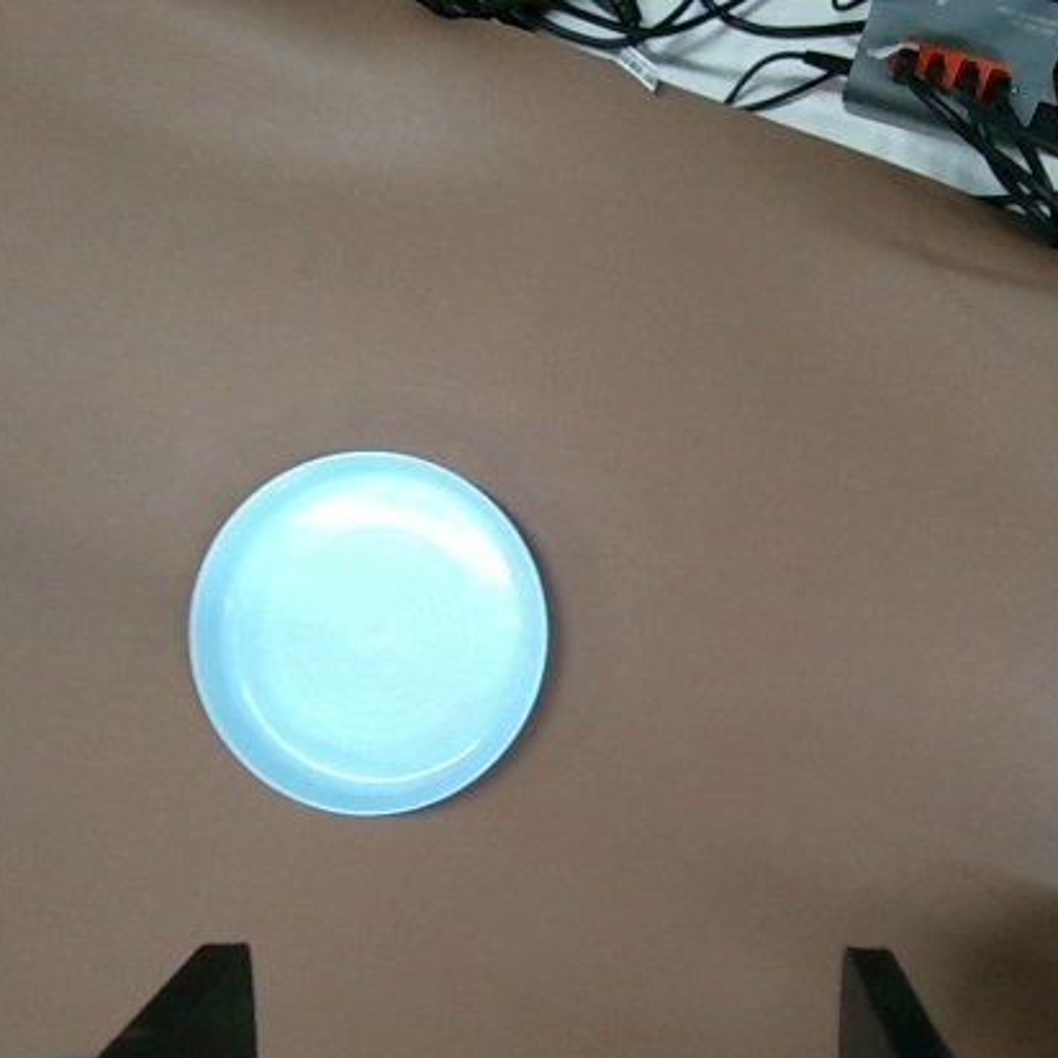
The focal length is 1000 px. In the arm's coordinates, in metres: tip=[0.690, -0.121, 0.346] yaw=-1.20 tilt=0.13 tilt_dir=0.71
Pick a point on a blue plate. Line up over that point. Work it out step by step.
Blue plate: at (365, 635)
Going straight down, the gripper lands at: (621, 770)
Gap right in the picture ≈ -0.132 m
Gap up in the picture ≈ 0.073 m
Picture right, in the arm's axes = (cos(yaw), sin(yaw)) = (cos(-1.20), sin(-1.20)) = (0.362, -0.932)
Picture up, in the arm's axes = (-sin(yaw), cos(yaw)) = (0.932, 0.362)
Move = gap right * picture right + gap up * picture up = -0.132 * (0.362, -0.932) + 0.073 * (0.932, 0.362) = (0.020, 0.149) m
Target = tip + move = (0.690, -0.121) + (0.020, 0.149) = (0.710, 0.028) m
Distance to move = sqrt(0.020^2 + 0.149^2) = 0.150 m
Lined up before the move (within 0.02 m)? 0.150 >= 0.02, so no
